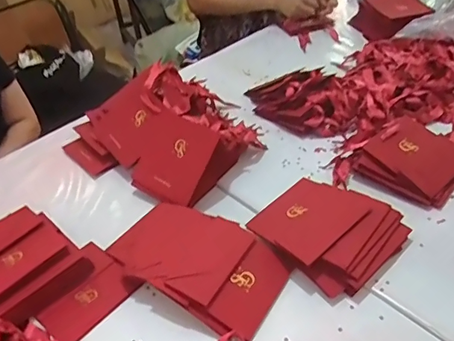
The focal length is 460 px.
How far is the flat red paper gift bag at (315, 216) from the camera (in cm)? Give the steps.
Edge pixels: (247, 225), (369, 205)
True span ≈ 19.0 cm
Span in the image = √((369 - 247)² + (225 - 205)²) = 124 px
Depth = focal length × true span / span in the image = 460 × 19.0 / 124 = 70.5 cm
